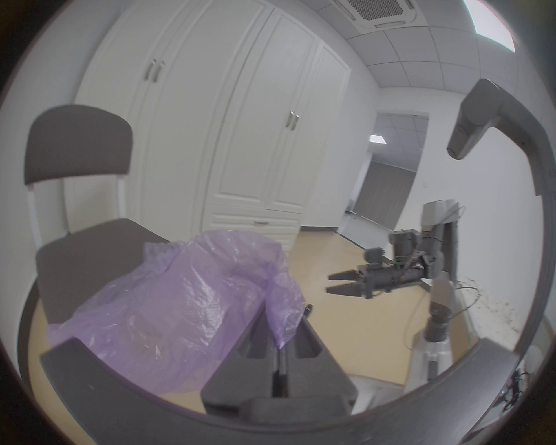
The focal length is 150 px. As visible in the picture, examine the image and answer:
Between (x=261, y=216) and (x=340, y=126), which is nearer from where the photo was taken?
(x=261, y=216)

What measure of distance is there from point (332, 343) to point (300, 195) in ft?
3.266

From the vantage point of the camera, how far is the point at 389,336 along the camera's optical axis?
2.348ft

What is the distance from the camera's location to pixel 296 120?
2.743 ft

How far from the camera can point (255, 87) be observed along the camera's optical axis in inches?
24.63

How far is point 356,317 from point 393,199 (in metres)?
5.628

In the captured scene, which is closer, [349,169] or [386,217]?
[349,169]

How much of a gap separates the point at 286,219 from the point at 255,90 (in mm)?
876

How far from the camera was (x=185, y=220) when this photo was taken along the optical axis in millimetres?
753

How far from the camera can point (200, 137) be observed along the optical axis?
61.8 centimetres

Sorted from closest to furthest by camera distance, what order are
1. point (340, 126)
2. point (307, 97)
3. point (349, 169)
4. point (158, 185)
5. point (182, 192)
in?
point (158, 185) → point (182, 192) → point (307, 97) → point (340, 126) → point (349, 169)

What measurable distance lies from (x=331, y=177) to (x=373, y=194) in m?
4.280

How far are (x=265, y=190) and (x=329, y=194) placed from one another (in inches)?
60.25

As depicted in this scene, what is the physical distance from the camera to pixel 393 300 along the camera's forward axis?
1.117 m

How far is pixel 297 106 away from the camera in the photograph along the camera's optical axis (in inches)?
31.25

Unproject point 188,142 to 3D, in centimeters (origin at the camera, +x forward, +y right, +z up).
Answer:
(59.9, -42.4, 38.4)

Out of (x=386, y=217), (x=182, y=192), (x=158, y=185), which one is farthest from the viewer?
(x=386, y=217)

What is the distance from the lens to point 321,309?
2.884 feet

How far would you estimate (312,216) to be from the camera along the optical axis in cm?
219.4

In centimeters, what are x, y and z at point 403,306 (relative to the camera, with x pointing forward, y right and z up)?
(103.2, 118.4, -78.6)

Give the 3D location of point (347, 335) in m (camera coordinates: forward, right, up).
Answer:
(0.712, 0.415, -0.662)

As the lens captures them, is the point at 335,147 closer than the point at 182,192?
No

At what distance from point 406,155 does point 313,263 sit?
5.274m
